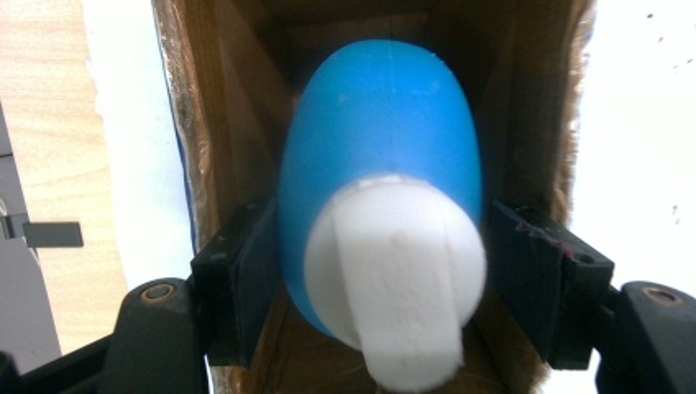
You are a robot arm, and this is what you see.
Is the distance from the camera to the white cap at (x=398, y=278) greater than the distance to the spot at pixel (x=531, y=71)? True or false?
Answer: False.
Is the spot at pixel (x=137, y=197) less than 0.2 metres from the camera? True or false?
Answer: False.
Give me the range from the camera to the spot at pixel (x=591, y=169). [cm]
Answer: 25.4 centimetres.
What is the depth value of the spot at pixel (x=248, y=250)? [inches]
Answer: 2.8 inches.
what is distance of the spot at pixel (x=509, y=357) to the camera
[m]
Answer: 0.099 metres.
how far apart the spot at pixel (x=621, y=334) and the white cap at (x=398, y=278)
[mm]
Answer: 44 millimetres.
